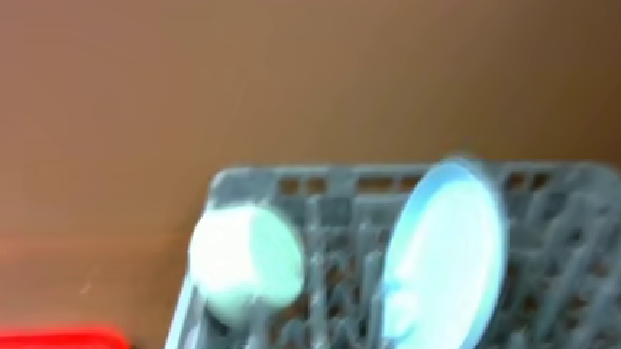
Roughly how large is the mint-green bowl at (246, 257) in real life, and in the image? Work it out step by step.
True span ≈ 9.7 cm
Edge pixels: (223, 208), (264, 303)
Span in the image = √((264 − 223)² + (303 − 208)²) = 103 px
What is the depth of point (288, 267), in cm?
44.7
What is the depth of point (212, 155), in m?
0.56
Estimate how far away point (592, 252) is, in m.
0.54
